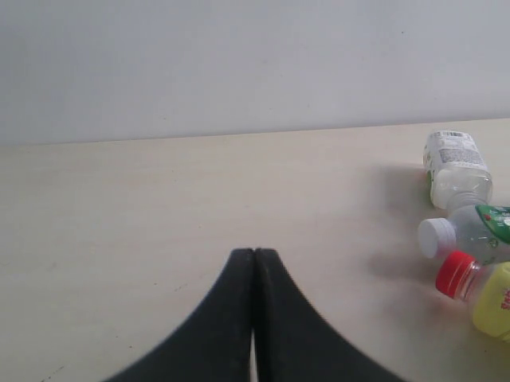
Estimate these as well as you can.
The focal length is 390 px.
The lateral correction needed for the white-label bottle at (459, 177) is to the right.
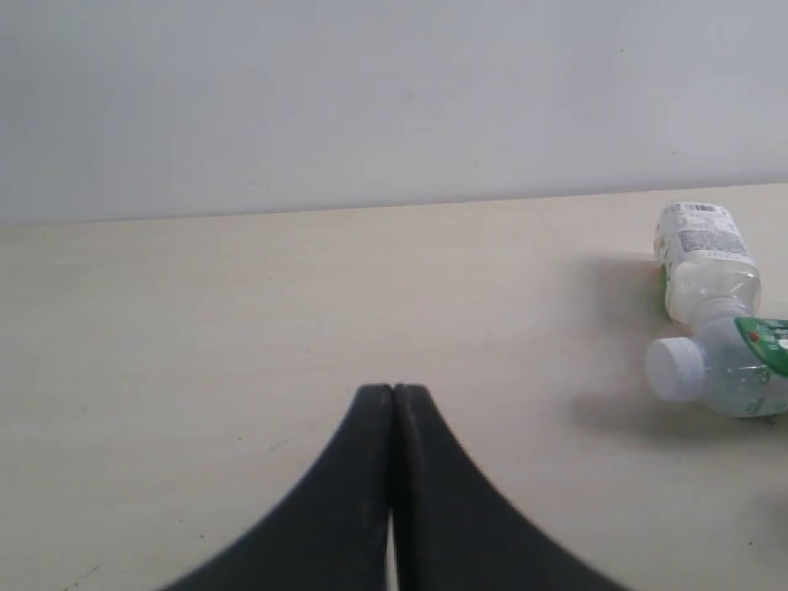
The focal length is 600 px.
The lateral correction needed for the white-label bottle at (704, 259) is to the right.
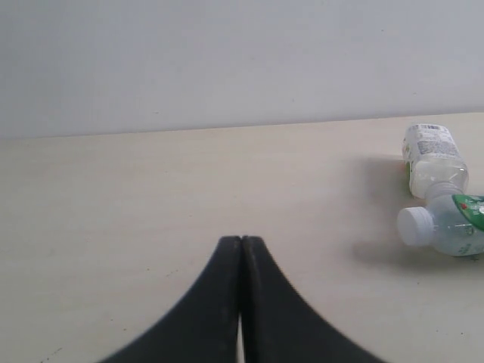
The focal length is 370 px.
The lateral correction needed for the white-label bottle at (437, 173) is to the right.
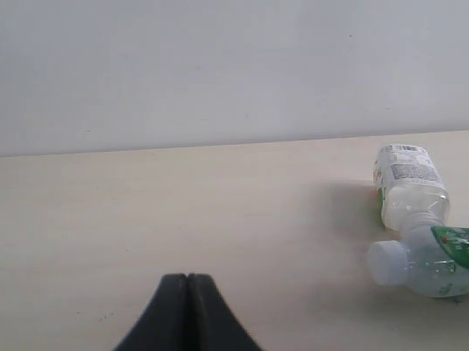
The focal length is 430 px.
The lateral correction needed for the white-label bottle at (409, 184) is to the right.
